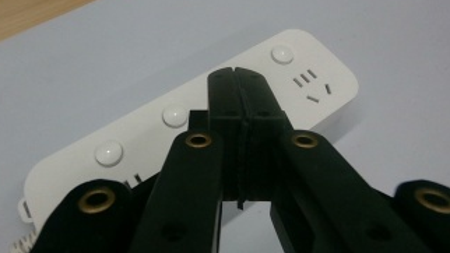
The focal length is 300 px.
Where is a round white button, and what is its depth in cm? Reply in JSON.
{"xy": [109, 150], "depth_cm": 16.4}
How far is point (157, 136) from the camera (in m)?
0.172
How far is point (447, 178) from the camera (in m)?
0.199
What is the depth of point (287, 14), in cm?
26.9
